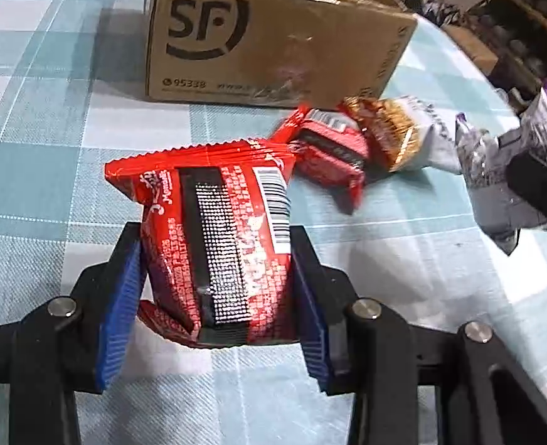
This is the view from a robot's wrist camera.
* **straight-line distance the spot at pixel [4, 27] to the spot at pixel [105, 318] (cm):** 42
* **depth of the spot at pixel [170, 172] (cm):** 11
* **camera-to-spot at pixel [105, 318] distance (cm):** 8
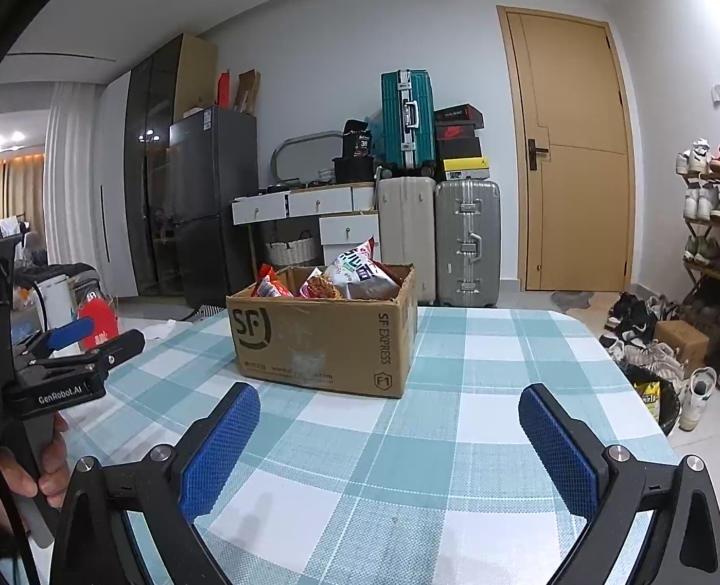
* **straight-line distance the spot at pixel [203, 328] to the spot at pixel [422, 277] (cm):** 169
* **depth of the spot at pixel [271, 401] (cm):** 35
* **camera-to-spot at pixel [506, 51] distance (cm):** 193
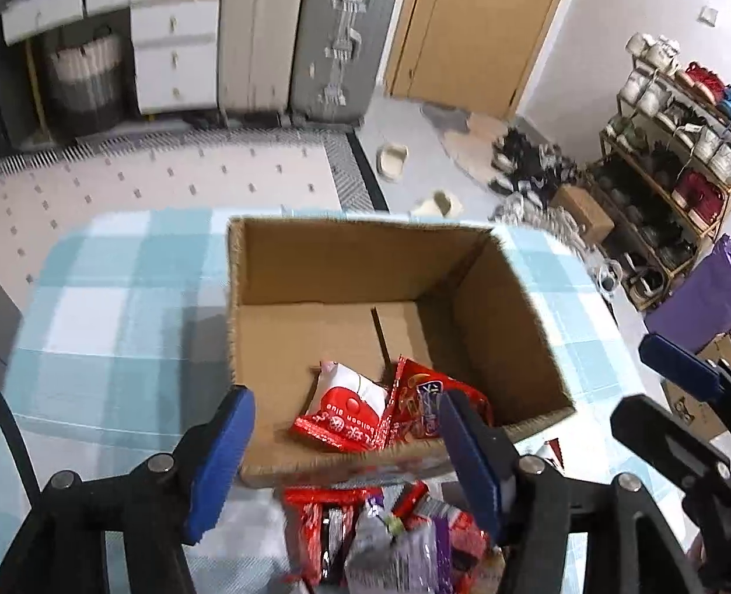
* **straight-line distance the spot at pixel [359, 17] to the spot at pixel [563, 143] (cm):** 165
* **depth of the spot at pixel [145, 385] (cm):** 27
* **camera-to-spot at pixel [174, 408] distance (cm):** 26
